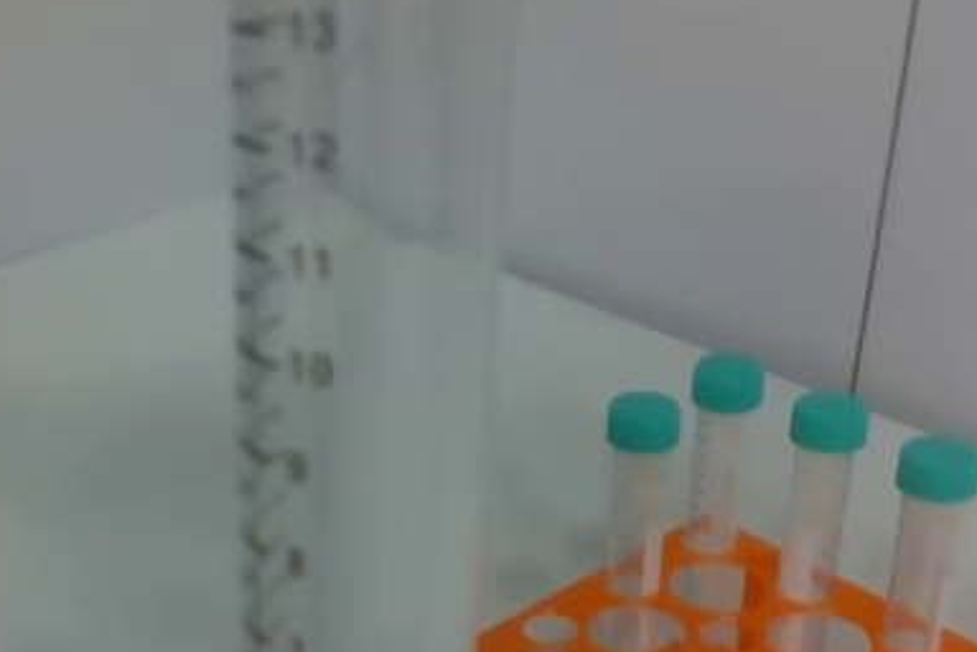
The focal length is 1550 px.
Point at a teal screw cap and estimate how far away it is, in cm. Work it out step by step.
Position in the image: (644, 418)
Endpoints: (609, 422), (678, 422)
Span in the image = 678 - 609 = 69 px
Physical span: about 2.0 cm
Distance from the camera = focal length * physical span / span in the image = 1550 * 2.0 / 69 = 44.9 cm
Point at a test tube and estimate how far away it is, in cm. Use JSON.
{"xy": [940, 469], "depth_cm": 42.9}
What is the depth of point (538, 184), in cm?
86.3
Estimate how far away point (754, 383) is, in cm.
47.9
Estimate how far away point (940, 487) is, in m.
0.429
